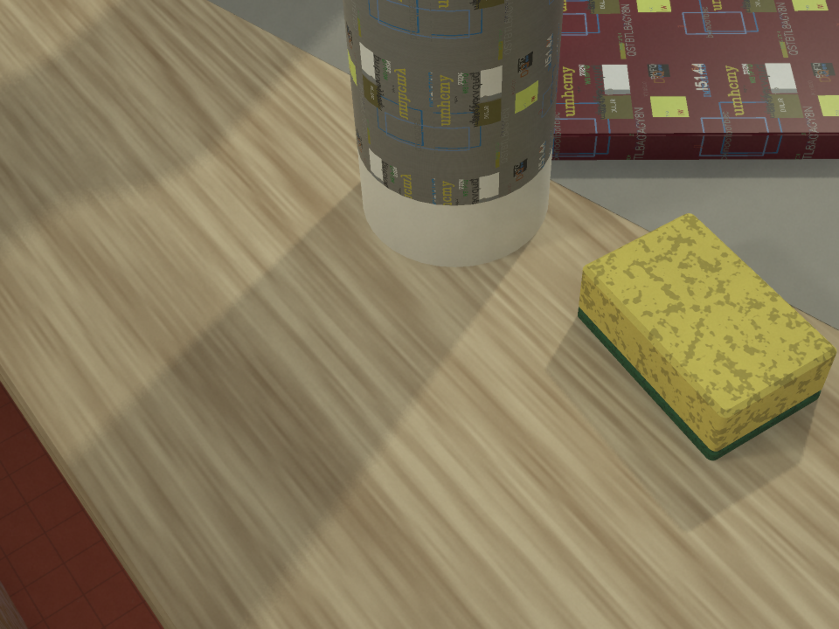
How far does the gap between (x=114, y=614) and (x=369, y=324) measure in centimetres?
87.9

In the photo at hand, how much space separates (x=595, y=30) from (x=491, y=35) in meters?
0.191

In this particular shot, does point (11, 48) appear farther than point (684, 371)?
Yes

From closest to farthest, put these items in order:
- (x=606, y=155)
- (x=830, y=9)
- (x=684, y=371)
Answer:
(x=684, y=371) → (x=606, y=155) → (x=830, y=9)

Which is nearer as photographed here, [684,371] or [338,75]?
[684,371]

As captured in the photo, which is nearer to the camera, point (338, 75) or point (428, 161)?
point (428, 161)

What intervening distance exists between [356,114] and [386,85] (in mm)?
43

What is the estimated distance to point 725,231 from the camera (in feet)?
1.801

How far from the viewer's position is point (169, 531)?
1.515 ft

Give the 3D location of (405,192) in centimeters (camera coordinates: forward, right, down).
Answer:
(51.2, -0.6, -5.2)

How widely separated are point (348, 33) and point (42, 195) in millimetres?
192

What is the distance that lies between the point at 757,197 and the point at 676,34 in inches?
4.14

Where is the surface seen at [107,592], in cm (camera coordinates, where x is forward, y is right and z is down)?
(130.0, -33.9, 30.2)

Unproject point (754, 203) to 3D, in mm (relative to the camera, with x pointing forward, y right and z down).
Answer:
(559, 156, -52)

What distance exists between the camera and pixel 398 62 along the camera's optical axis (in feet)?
1.497

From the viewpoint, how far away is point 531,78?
470 millimetres

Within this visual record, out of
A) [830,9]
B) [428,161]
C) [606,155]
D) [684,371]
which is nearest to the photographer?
[684,371]

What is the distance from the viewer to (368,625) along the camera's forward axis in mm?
435

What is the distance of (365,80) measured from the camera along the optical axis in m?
0.480

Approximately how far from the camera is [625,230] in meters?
0.552

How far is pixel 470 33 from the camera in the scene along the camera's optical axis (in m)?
0.439

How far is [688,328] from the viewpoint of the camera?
0.474 meters

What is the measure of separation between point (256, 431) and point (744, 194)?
253mm
